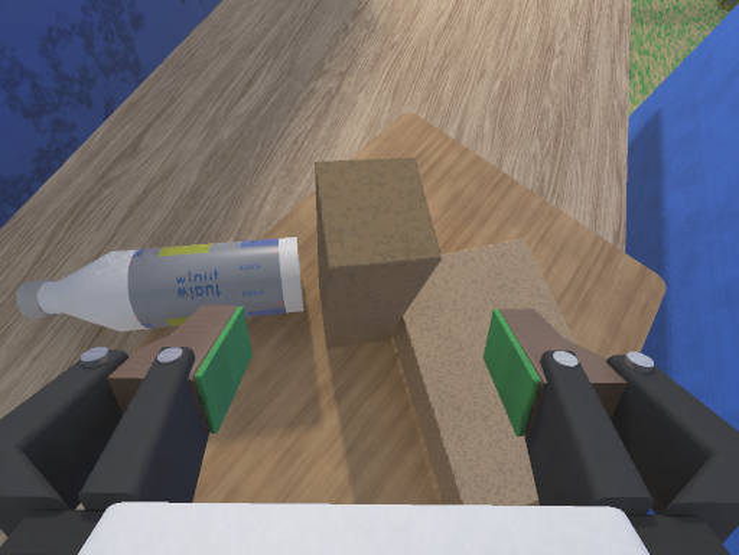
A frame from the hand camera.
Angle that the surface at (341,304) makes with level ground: 90°
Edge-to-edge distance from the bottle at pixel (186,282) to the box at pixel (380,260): 16 mm
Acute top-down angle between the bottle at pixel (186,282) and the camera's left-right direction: 9°
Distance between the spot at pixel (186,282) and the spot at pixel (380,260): 177 mm
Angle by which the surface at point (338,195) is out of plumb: 90°
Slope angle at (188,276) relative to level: 14°
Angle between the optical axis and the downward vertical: 25°
